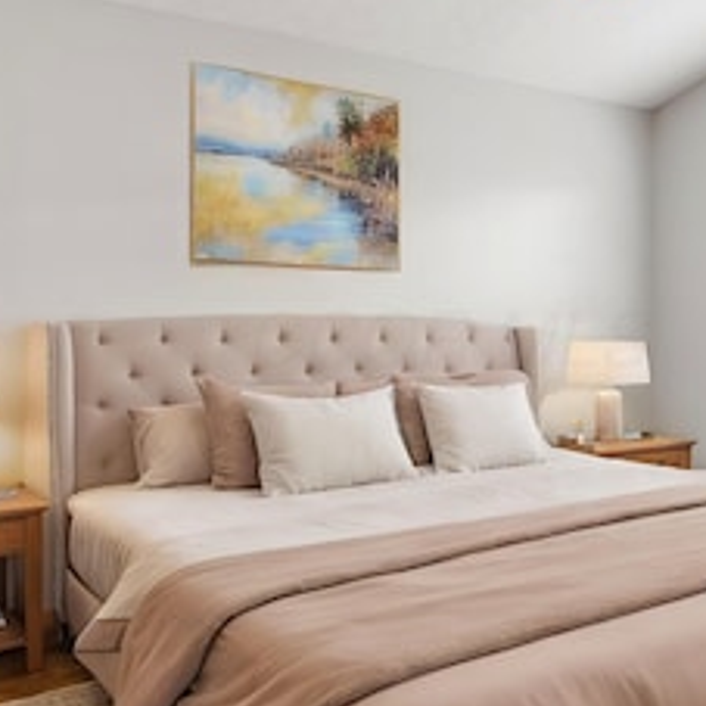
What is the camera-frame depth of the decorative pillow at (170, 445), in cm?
335.9
